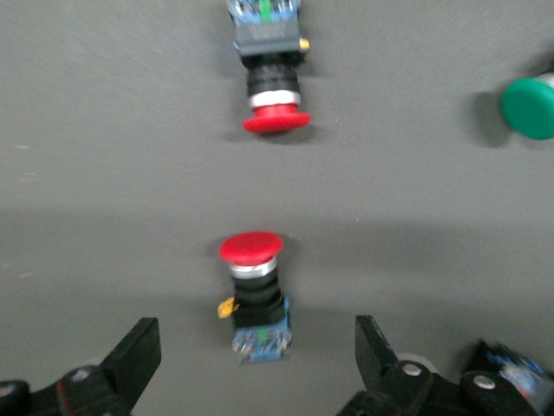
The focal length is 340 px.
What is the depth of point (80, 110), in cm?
20.5
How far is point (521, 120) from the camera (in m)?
0.193
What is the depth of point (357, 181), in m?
0.216
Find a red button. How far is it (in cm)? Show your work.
Location: (248, 249)
Endpoints: (220, 248), (281, 248)
Apparent size = 281 - 220 = 61 px
Actual size ≈ 3.7 cm
Depth = focal length * actual size / apparent size = 340 * 3.7 / 61 = 20.6 cm
